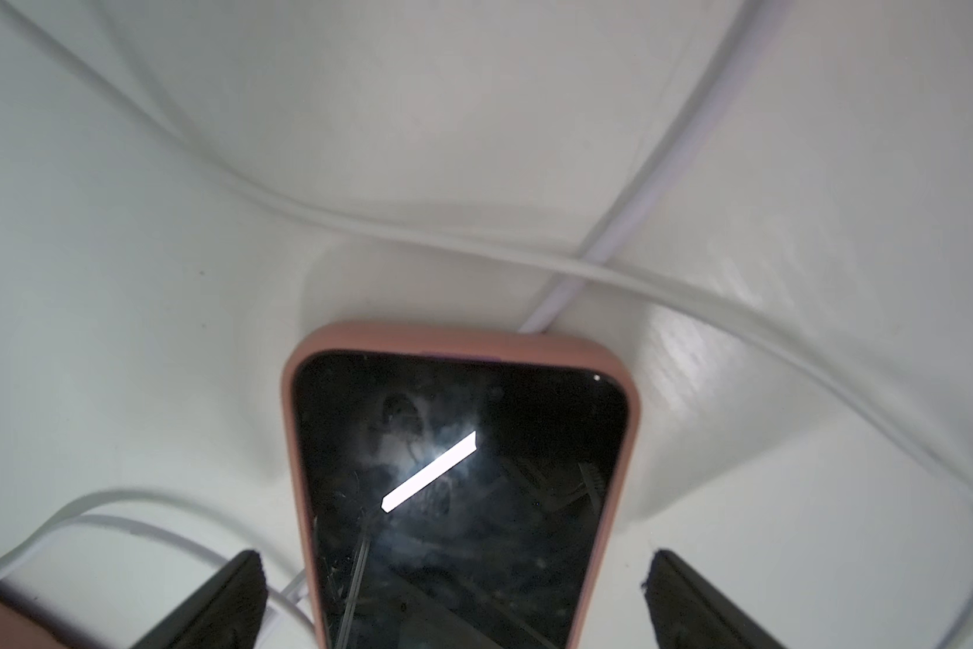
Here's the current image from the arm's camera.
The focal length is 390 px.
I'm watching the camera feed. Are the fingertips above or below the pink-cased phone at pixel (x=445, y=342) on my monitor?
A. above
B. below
B. below
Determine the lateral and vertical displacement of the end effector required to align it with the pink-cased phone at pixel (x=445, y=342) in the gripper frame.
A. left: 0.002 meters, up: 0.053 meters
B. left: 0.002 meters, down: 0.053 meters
A. left: 0.002 meters, up: 0.053 meters
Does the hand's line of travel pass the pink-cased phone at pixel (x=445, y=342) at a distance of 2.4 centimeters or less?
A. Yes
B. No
B. No
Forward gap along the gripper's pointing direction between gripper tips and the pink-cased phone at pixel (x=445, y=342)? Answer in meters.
0.009 meters
